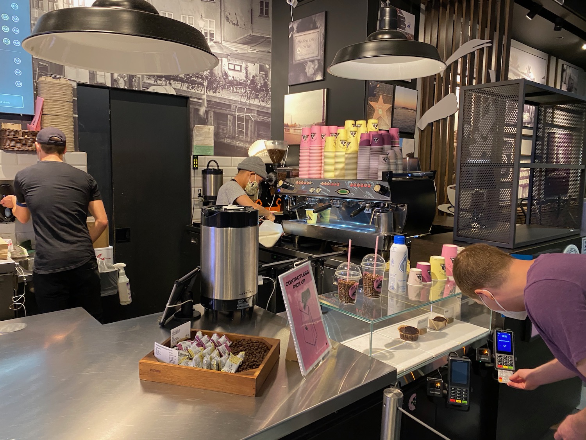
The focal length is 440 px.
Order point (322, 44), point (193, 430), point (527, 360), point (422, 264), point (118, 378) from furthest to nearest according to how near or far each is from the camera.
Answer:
1. point (322, 44)
2. point (527, 360)
3. point (422, 264)
4. point (118, 378)
5. point (193, 430)

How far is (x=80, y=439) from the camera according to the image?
1.01 metres

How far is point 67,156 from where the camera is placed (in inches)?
147

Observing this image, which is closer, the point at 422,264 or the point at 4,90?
the point at 422,264

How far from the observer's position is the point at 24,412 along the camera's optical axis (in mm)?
1110

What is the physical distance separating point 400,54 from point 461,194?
104 cm

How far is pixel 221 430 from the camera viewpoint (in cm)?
107

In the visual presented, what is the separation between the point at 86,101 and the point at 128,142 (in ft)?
1.62

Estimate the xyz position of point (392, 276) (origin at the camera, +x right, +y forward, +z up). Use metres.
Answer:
(0.44, 1.96, -0.25)

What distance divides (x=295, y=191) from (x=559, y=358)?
2.41 m

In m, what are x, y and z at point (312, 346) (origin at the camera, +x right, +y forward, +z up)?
(0.06, 1.44, -0.41)

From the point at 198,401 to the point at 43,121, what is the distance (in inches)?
128

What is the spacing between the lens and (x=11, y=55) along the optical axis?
11.4 ft

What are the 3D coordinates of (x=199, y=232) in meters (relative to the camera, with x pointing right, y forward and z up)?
(-0.93, 4.41, -0.12)

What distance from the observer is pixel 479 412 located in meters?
2.16

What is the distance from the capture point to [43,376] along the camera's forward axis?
4.25 ft

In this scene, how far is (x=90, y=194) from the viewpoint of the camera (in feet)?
10.2

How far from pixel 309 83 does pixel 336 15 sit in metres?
0.71

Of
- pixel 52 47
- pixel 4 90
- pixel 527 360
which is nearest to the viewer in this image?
pixel 52 47

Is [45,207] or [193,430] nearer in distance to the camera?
[193,430]

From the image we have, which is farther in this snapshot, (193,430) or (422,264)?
(422,264)

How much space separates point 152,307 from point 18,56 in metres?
2.51

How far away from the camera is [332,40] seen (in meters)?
4.45
